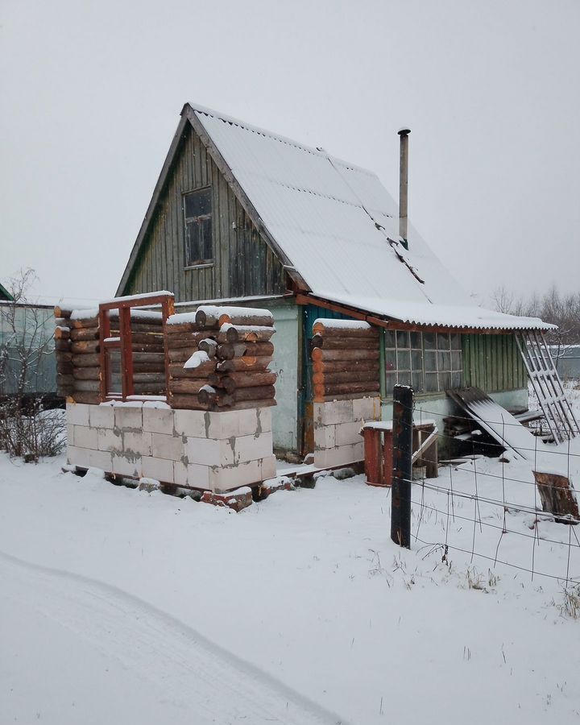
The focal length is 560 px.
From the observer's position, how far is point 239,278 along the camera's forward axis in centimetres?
1140

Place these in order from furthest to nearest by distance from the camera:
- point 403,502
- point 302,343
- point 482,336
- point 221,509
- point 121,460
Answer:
point 482,336, point 302,343, point 121,460, point 221,509, point 403,502

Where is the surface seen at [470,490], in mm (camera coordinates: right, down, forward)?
(2831, 2011, 8758)

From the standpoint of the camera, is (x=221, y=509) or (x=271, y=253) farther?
(x=271, y=253)

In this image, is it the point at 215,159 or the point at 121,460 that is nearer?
the point at 121,460

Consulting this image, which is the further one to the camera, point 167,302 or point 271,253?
point 271,253

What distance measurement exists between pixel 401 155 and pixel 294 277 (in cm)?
717

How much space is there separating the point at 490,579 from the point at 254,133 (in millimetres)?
11819

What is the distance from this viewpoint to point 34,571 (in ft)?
18.6

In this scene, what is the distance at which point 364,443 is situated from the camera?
9.36m

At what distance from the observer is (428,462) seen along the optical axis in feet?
32.4

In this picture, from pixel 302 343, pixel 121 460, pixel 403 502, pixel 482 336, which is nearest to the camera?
pixel 403 502

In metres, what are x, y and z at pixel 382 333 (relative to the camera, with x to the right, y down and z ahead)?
(1.72, -0.55, 10.43)

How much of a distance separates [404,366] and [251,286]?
3409mm

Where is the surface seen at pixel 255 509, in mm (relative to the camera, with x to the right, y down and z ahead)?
(-456, 1958, 7453)

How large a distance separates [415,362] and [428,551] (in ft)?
19.2

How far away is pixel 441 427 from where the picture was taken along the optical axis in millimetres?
11812

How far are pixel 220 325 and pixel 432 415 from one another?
592 cm

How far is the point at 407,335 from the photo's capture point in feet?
36.2

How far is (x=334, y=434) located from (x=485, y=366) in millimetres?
6053

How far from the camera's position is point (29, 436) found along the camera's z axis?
437 inches

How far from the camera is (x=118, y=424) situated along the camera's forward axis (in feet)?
28.6

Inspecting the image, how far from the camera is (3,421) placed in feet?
36.9
